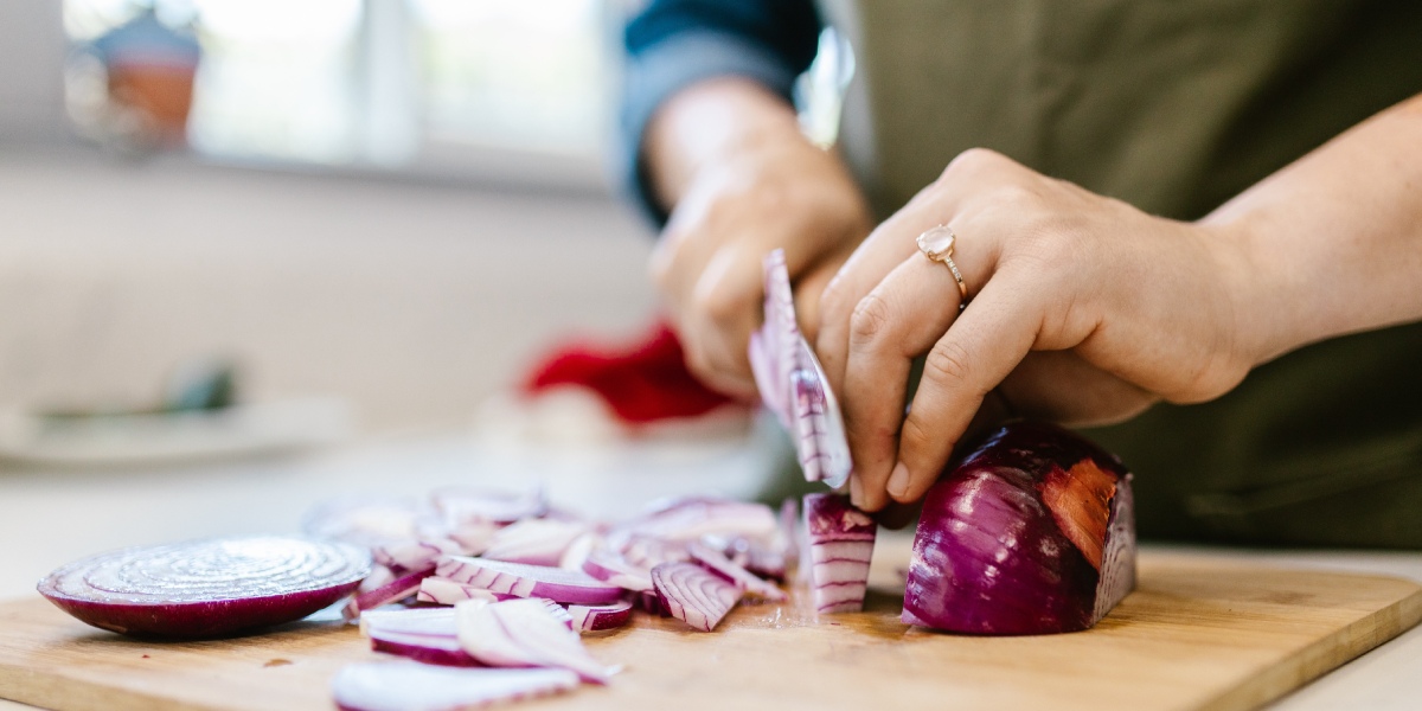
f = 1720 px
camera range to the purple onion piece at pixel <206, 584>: 37.3 centimeters
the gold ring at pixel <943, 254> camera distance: 37.5 centimeters
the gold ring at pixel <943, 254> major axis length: 1.9 centimeters
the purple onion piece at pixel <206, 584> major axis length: 7.1 centimeters
